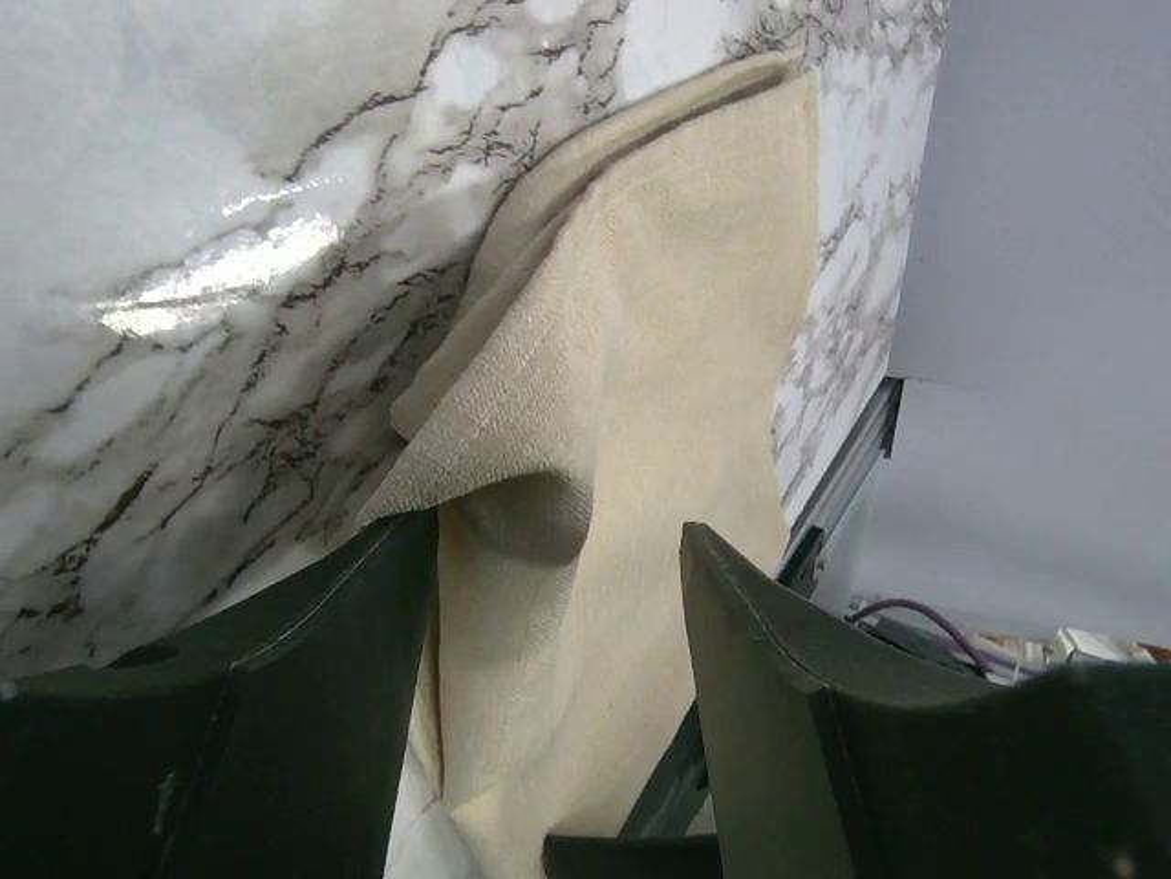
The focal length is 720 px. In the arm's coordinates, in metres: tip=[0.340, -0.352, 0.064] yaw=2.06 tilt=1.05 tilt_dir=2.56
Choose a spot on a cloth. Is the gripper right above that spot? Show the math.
Cloth: at (588, 412)
Spot straight below the gripper: (502, 517)
Offset right in the image ≈ 0.021 m
Offset up in the image ≈ 0.020 m
Image right, in the arm's axes = (cos(yaw), sin(yaw)) = (cos(2.06), sin(2.06)) = (-0.470, 0.883)
Image up, in the arm's axes = (-sin(yaw), cos(yaw)) = (-0.883, -0.470)
Move = offset right × image right + offset up × image up = 0.021 × (-0.470, 0.883) + 0.020 × (-0.883, -0.470) = (-0.028, 0.009) m
Goal = tip + move = (0.340, -0.352) + (-0.028, 0.009) = (0.312, -0.343) m
Distance to move = √((-0.028)² + 0.009²) = 0.029 m
Lined up (within 0.02 m)? 0.029 ≥ 0.02, so no
